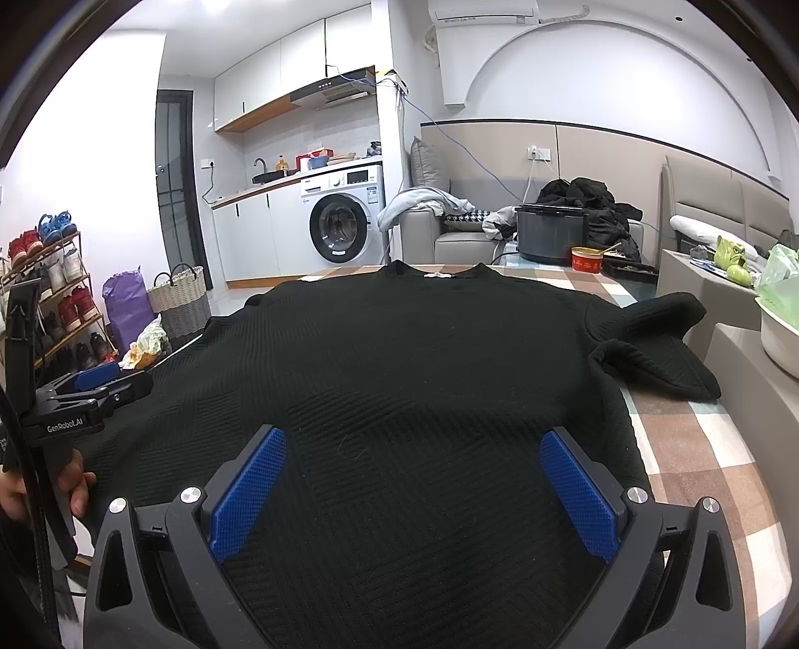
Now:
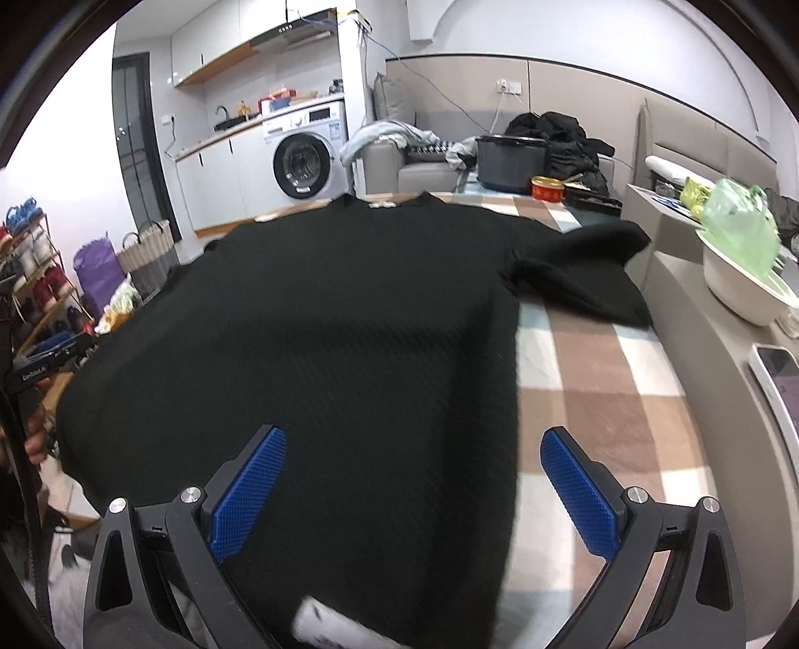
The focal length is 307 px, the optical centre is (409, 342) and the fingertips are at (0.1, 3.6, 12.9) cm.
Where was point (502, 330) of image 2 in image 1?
[618, 419]
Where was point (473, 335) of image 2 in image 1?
[573, 420]
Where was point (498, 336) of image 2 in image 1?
[616, 426]
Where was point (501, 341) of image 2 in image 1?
[621, 431]
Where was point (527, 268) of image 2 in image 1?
[614, 351]
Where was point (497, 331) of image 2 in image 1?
[614, 421]
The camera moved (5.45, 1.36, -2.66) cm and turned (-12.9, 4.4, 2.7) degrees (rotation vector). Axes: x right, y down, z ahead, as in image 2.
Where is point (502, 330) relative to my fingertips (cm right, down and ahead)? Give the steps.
In image 1: (618, 419)
Lens distortion: too large to triangulate
Depth: about 19.7 cm
Right of the camera: about 6.2 cm
Down from the camera: about -0.8 cm
From the fingertips = (right, down, depth) - fingertips = (6.2, -0.8, 19.7) - (0.1, 3.6, 12.9) = (6.1, -4.4, 6.8) cm
If I closed now, would that point be between the fingertips? no
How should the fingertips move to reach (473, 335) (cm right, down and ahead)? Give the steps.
In image 1: (573, 420)
Lens distortion: too large to triangulate
Depth: about 23.9 cm
Right of the camera = (x - centre x) * depth / focal length = (473 - 409) * 23.9 / 307 = 5.0 cm
Down from the camera = (y - centre y) * depth / focal length = (335 - 342) * 23.9 / 307 = -0.5 cm
From the fingertips = (right, down, depth) - fingertips = (5.0, -0.5, 23.9) - (0.1, 3.6, 12.9) = (4.9, -4.1, 11.0) cm
If I closed now, would that point be between the fingertips? no
